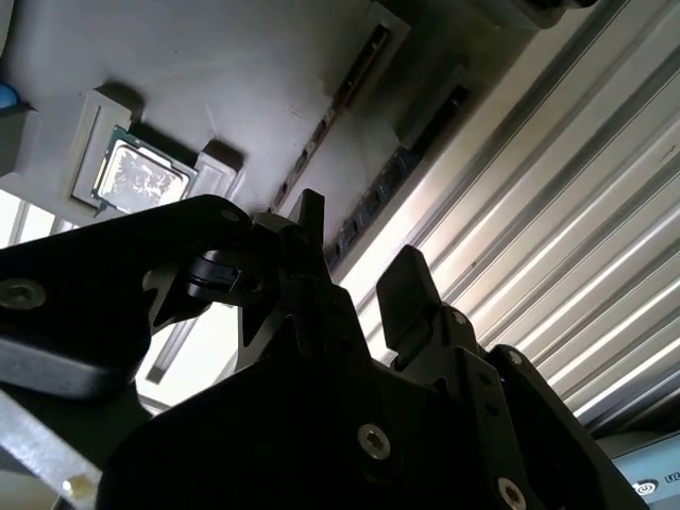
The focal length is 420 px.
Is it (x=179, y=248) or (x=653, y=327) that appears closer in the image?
(x=179, y=248)

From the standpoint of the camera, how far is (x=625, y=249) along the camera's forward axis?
22.0 centimetres

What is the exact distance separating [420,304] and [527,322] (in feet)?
0.489

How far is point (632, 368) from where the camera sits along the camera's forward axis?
0.265m

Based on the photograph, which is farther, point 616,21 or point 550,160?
point 550,160

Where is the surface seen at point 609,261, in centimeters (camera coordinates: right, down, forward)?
(14.6, 0.4, 22.5)

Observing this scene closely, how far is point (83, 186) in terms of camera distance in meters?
0.187

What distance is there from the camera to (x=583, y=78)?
17.7 cm

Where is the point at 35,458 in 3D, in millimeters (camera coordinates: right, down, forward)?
(-44, 30, 61)

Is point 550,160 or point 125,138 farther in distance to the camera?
point 550,160

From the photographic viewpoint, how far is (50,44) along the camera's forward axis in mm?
165

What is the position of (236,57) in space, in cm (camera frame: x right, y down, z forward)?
(-4.1, -7.9, 16.9)

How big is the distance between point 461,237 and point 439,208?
0.021m

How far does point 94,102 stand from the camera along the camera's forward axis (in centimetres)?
16.8

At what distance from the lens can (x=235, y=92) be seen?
17.5 cm

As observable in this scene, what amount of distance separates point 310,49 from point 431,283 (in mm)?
105

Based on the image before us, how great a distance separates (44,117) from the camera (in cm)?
18.0

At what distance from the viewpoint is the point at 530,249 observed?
220mm

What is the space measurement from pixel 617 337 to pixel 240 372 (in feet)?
0.846

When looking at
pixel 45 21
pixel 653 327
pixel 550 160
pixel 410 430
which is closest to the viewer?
pixel 410 430

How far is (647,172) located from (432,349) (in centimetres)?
16.5

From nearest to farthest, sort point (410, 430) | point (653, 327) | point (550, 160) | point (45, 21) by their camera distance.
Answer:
point (410, 430), point (45, 21), point (550, 160), point (653, 327)

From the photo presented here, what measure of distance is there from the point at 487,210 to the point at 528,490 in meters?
0.161
